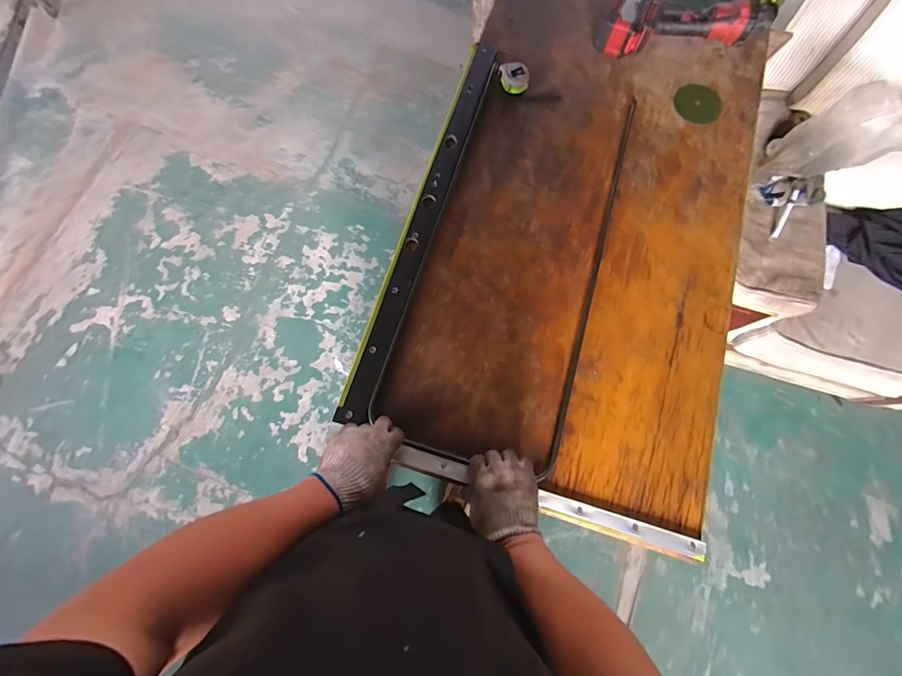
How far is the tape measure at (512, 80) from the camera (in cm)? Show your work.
Endpoints: (514, 61), (514, 95)
Physical size ~ 7.3 cm
Size in pixels = 95 - 61 = 34 px
Focal length ~ 390 px
Distance = focal length * physical size / size in pixels = 390 * 7.3 / 34 = 83.7 cm
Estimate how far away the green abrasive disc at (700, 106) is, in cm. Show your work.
Endpoints: (673, 103), (722, 103)
Physical size ~ 10.9 cm
Size in pixels = 722 - 673 = 49 px
Distance = focal length * physical size / size in pixels = 390 * 10.9 / 49 = 86.8 cm
